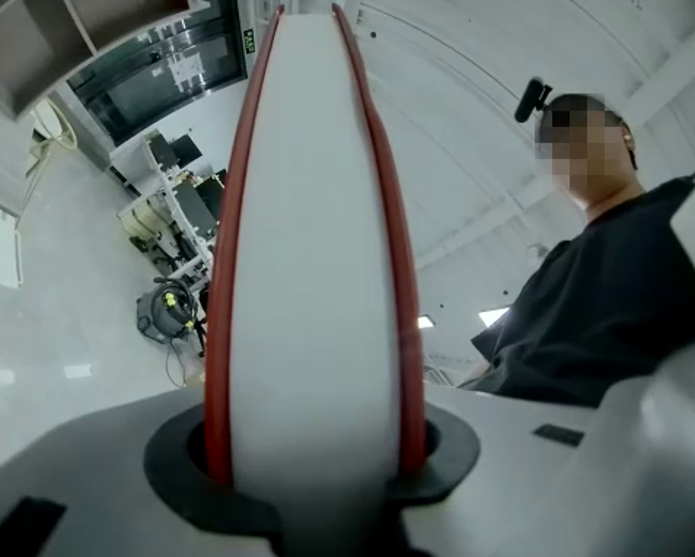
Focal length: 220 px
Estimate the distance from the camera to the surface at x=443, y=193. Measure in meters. 2.10
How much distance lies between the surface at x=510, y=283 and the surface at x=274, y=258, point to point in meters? 2.70
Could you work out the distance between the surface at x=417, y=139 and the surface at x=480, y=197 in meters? 0.81
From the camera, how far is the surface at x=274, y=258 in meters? 0.07
